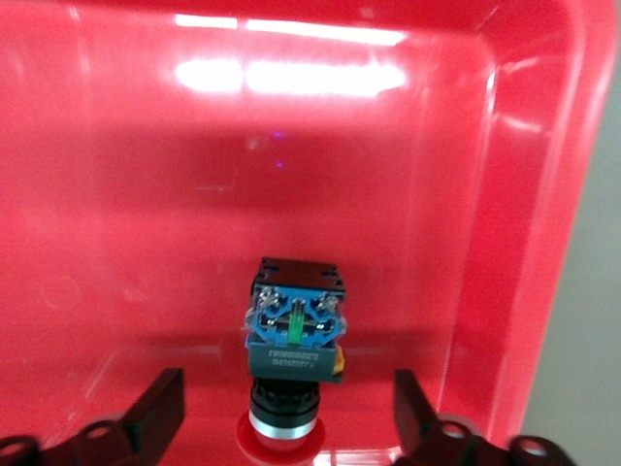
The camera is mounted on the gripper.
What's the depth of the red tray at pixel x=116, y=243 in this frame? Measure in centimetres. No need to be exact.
Roughly 15 centimetres.
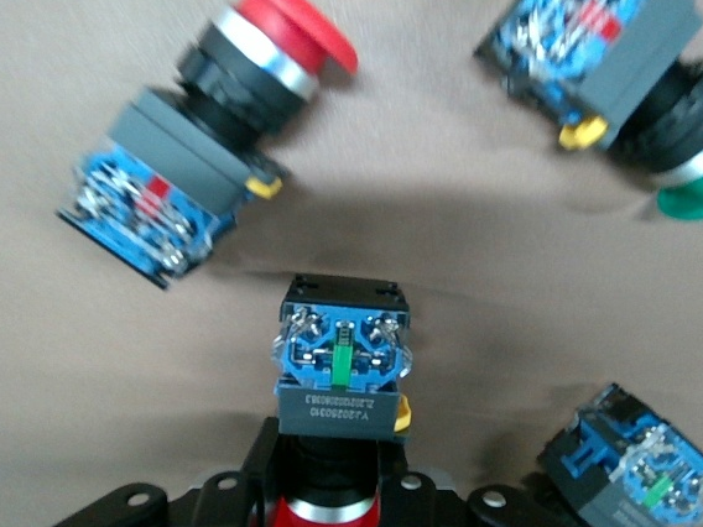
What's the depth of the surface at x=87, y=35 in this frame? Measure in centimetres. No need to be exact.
Roughly 13 centimetres.
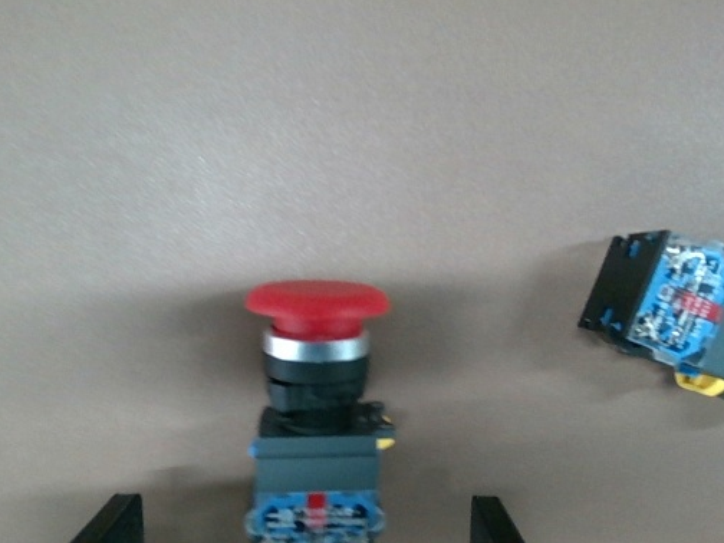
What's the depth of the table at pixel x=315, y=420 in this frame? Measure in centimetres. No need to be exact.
Roughly 14 centimetres.
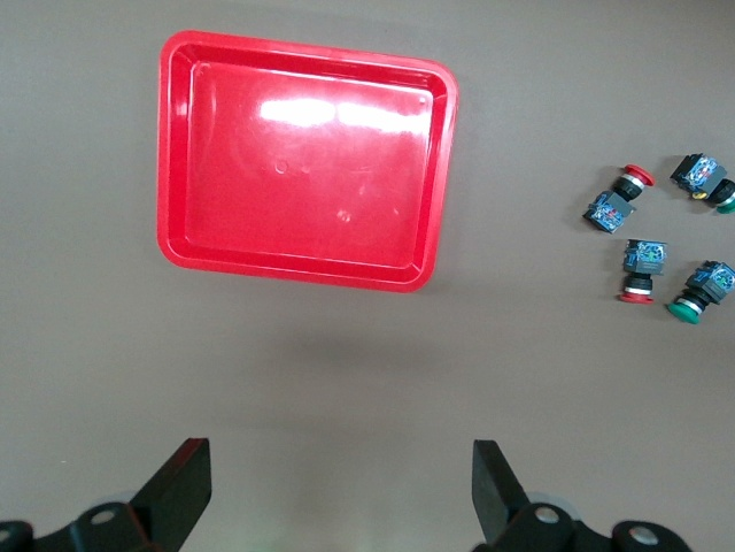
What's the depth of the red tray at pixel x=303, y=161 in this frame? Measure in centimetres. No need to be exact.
Roughly 53 centimetres.
